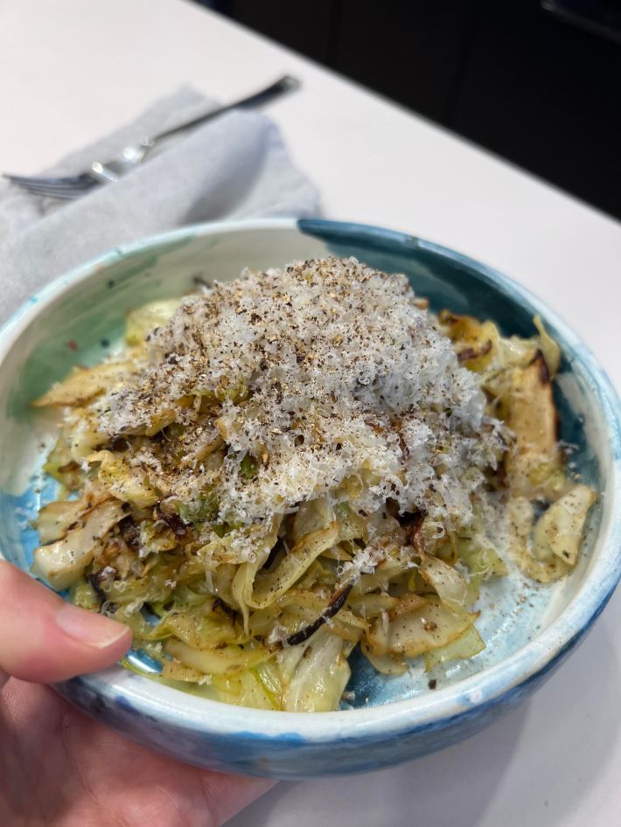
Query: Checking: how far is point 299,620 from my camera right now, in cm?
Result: 25.0 cm
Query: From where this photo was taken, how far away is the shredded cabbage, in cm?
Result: 24.4 cm
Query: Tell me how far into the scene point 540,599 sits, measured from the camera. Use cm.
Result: 26.4 cm
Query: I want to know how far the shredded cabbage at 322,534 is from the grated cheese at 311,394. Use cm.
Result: 3.5 cm
